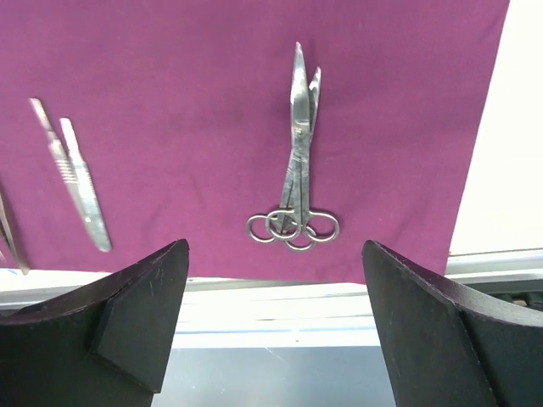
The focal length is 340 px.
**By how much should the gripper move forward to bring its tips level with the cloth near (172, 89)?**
~0.102 metres

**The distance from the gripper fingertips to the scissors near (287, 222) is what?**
~0.098 metres

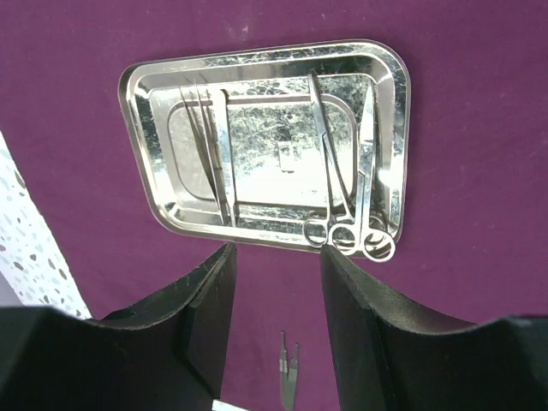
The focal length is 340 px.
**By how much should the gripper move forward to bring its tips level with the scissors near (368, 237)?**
~0.079 metres

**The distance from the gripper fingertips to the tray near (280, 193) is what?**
~0.149 metres

